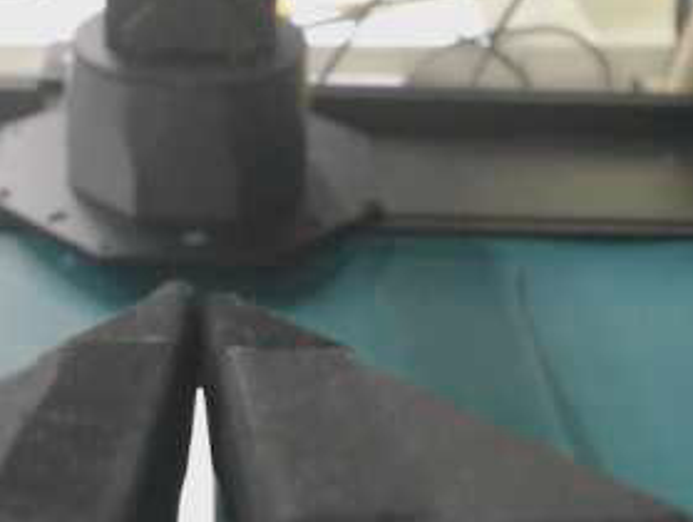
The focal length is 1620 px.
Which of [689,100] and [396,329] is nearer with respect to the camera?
[396,329]

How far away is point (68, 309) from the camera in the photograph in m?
0.699

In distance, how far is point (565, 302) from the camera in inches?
29.26

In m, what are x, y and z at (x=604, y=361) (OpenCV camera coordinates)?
(0.110, 0.043, 0.702)

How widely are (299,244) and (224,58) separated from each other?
0.320ft

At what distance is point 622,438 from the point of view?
0.655 m

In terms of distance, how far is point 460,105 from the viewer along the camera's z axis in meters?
0.896

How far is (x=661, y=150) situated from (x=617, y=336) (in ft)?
0.663

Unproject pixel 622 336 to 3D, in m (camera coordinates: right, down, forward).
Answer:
(0.120, 0.033, 0.722)

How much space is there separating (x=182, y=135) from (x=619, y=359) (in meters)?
0.212

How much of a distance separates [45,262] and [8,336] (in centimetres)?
6.5

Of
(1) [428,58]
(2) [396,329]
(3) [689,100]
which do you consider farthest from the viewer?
(1) [428,58]

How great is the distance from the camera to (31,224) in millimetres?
735

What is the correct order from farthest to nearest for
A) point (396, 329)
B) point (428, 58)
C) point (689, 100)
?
point (428, 58), point (689, 100), point (396, 329)

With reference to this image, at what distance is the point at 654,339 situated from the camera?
0.722 m

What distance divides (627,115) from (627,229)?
5.00 inches

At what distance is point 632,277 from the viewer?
76.9 cm

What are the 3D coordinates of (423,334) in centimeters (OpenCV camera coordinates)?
(3.3, 3.2, 70.9)

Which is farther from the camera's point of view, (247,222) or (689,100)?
(689,100)

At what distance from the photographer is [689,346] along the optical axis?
72.0 cm

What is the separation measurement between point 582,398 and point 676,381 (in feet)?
0.150

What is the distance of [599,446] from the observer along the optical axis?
2.128ft
